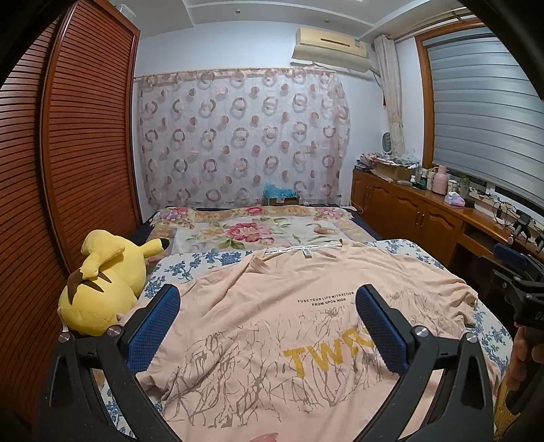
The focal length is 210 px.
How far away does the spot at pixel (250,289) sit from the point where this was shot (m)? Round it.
0.35 m
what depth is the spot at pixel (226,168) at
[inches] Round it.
80 in
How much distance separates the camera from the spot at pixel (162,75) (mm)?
1521 mm
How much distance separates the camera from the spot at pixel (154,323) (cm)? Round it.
8 cm
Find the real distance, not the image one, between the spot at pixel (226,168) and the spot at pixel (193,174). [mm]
350 mm
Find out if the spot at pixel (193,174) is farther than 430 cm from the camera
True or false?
false
